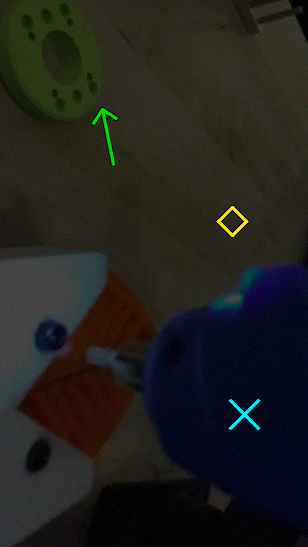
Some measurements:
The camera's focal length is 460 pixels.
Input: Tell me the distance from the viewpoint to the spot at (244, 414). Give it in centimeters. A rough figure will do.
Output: 8 cm
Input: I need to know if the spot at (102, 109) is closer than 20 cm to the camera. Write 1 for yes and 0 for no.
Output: 0
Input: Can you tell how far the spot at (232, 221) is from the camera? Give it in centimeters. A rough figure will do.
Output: 60 cm
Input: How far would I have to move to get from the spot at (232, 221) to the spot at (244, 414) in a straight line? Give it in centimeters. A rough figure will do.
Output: 54 cm
